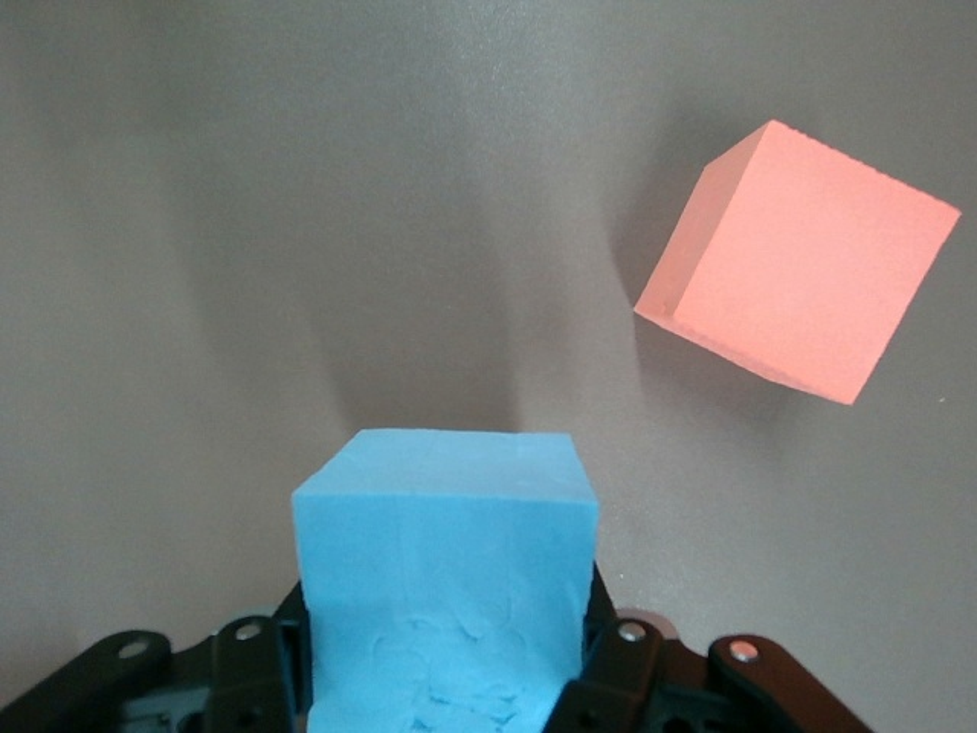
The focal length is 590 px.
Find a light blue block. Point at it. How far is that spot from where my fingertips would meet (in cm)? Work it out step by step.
Where the fingertips would meet: pixel (456, 596), depth ≈ 16.4 cm
Light blue block: pixel (446, 542), depth ≈ 11.6 cm
Forward = object depth − fingertip depth = 11.6 − 16.4 = -4.8 cm
Right of the fingertips ≈ 0.1 cm
Down from the fingertips ≈ -2.9 cm
Total distance = √(forward² + right² + down²) = √((-4.8)² + 0.1² + (-2.9)²) = 5.6 cm
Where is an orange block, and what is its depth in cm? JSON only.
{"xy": [799, 255], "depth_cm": 16.7}
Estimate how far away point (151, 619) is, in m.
0.26
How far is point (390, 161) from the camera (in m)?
0.23
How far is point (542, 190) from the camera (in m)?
0.23
